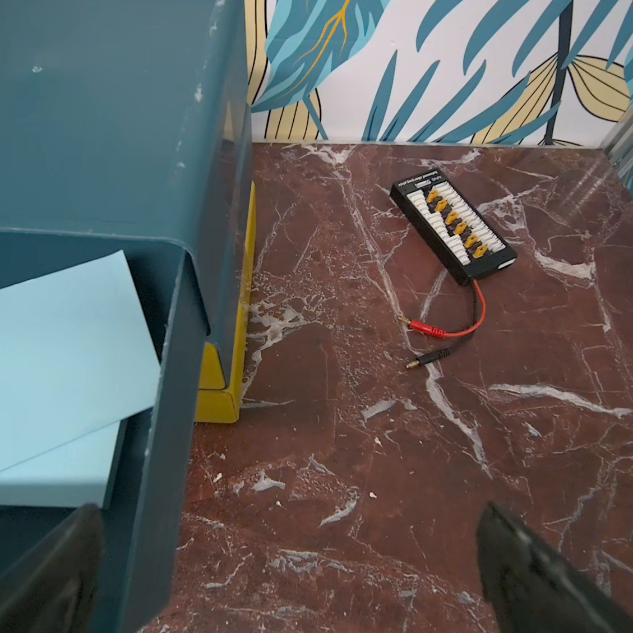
Q1. left or right of the gripper, the black connector board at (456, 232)?
A1. Right.

Q2. How much does the wrist need to advance for the fingertips to be even with the black connector board (inches)?
A2. 13.8 in.

